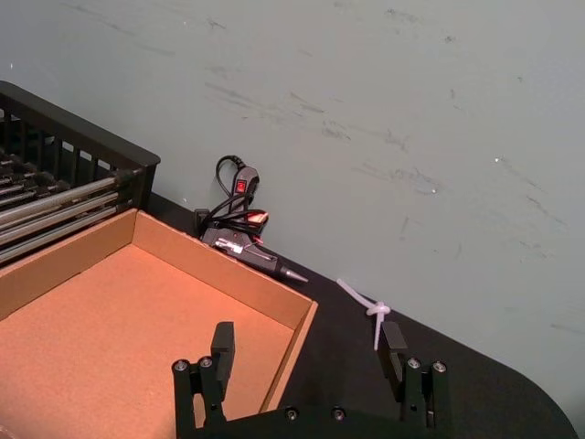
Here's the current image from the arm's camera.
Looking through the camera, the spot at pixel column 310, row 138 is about 38.5 centimetres away.
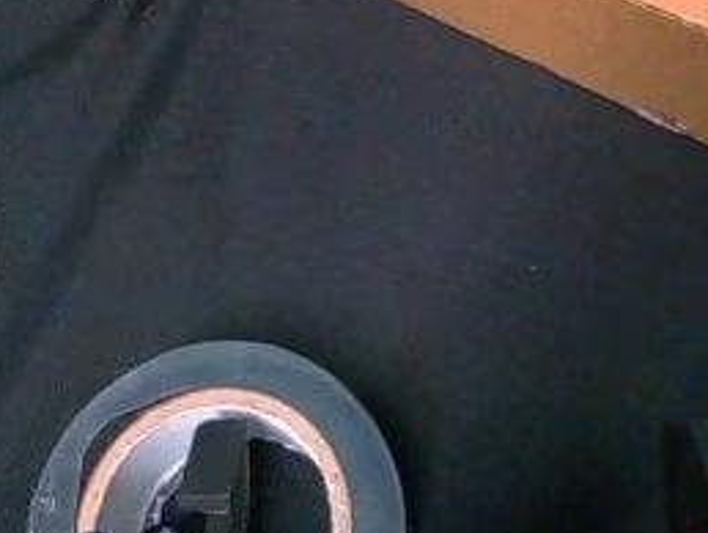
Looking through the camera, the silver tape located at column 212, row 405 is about 19.5 centimetres away.
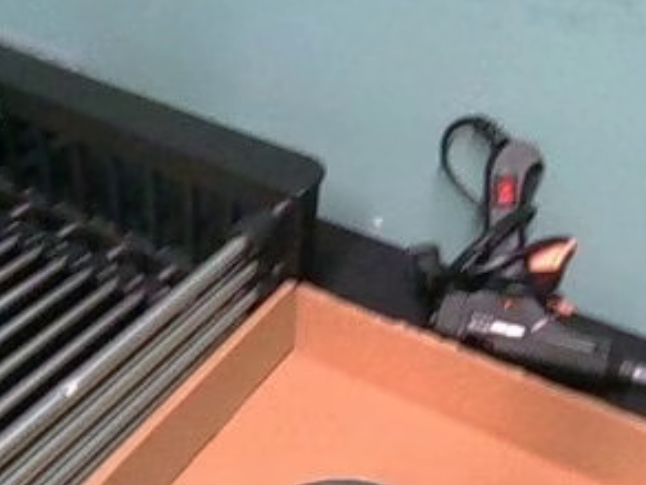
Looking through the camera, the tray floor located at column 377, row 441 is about 38.1 centimetres away.
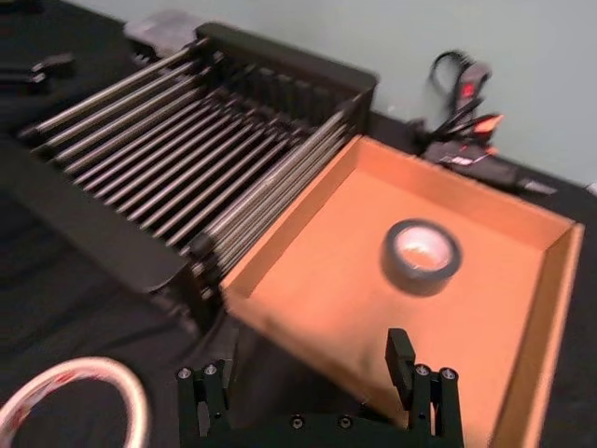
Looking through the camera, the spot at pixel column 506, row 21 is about 31.6 centimetres away.
